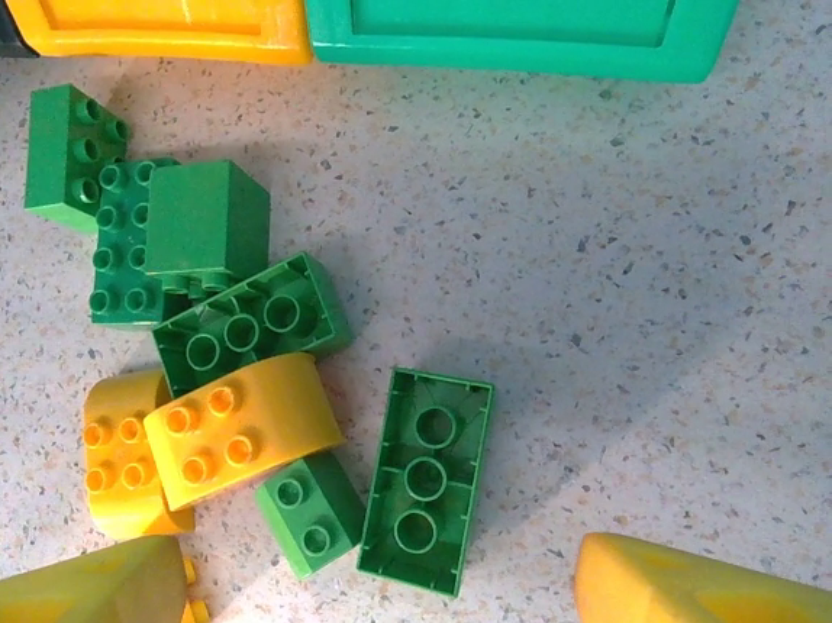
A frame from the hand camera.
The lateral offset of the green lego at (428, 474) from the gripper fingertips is 0.6 in to the right.
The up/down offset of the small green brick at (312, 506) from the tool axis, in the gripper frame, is 1.8 in down.
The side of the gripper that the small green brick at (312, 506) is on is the left.
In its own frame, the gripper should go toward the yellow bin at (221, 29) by 2.1 in to the left and 3.4 in up.
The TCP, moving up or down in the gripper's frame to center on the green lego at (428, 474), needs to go 1.6 in down.
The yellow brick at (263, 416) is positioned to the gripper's left.
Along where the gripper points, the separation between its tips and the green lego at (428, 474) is 3.0 in.
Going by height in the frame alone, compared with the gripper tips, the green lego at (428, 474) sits higher.
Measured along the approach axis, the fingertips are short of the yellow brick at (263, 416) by 3.0 in.
